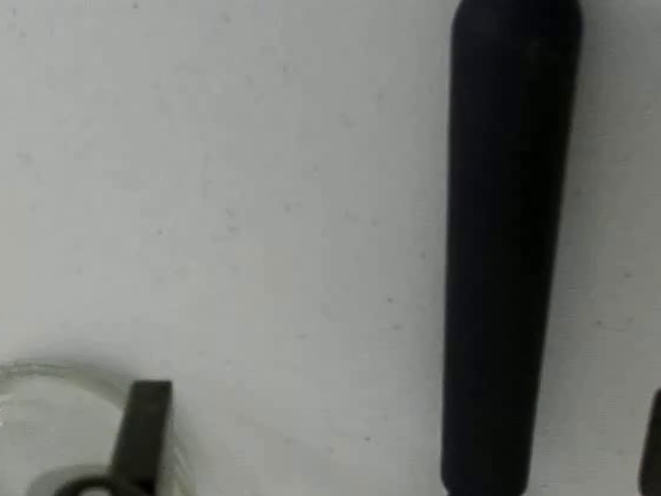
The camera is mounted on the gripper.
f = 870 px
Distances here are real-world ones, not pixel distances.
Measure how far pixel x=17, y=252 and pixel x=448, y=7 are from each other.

12.5 cm

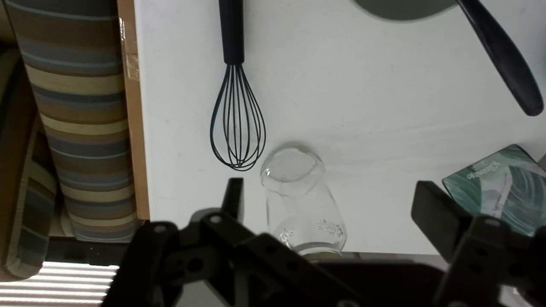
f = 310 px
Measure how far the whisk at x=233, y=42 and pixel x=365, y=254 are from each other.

50.5 cm

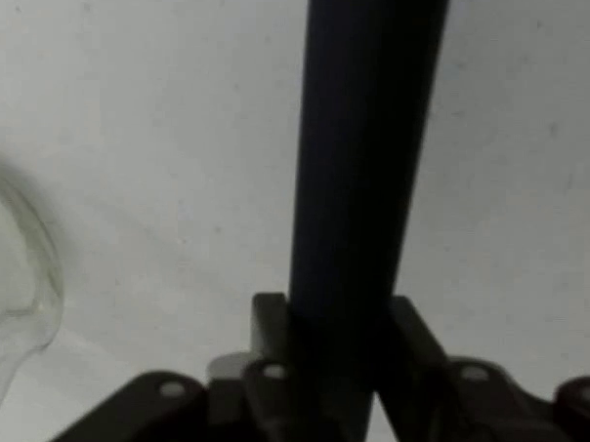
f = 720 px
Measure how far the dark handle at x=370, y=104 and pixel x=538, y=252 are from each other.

10.6 cm

